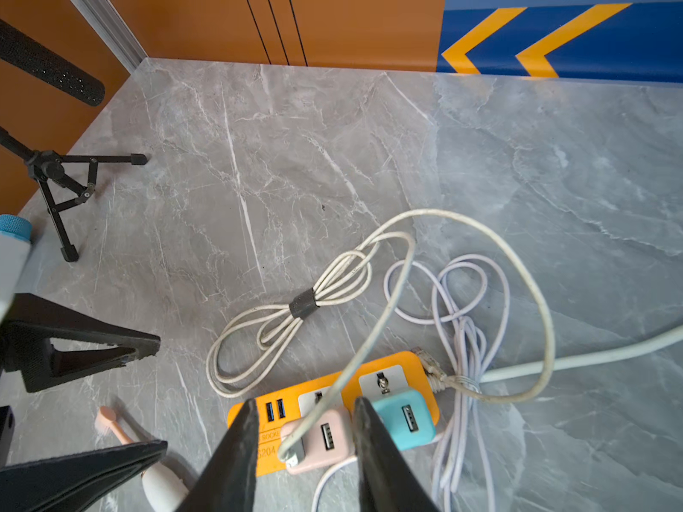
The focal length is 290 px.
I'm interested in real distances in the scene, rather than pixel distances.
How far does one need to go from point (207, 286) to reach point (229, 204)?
105 millimetres

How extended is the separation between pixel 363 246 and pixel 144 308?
10.36 inches

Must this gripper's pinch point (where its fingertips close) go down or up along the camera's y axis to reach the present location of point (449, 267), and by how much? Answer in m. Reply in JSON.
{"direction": "up", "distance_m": 0.040}

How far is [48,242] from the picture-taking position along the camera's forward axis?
38.5 centimetres

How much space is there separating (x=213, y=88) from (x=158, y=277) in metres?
0.321

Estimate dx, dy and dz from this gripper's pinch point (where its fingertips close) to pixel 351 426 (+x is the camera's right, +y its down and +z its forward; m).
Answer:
(0.016, 0.050, 0.087)

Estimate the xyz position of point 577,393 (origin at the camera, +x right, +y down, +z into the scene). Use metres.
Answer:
(0.168, 0.092, 0.232)

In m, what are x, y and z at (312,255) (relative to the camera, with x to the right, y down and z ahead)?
(-0.033, -0.001, 0.310)

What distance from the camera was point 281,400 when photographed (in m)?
0.229

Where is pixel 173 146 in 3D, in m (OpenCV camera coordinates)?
(-0.266, -0.163, 0.422)

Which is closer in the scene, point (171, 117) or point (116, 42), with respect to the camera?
point (171, 117)

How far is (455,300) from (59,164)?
495 millimetres

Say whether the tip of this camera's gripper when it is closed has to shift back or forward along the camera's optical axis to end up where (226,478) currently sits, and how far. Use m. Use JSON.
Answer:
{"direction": "back", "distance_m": 0.034}

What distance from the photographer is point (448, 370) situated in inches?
9.87

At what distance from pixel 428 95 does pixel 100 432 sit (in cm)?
50.7

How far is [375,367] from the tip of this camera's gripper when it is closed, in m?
0.142

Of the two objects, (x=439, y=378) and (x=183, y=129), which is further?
(x=183, y=129)

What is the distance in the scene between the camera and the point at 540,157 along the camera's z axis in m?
0.313

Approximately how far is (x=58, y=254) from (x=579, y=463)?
60.7 cm

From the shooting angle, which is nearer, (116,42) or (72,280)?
(72,280)

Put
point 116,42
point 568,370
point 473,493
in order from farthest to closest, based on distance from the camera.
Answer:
point 116,42 > point 568,370 > point 473,493

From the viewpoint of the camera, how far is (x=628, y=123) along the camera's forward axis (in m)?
0.313

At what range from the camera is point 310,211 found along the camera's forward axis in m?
0.332

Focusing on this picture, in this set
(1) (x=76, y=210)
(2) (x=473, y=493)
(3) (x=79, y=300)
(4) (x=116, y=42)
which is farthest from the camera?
(4) (x=116, y=42)

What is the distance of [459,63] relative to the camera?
39.8cm

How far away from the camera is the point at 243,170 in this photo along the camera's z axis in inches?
14.79

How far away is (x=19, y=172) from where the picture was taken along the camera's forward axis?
1.460ft
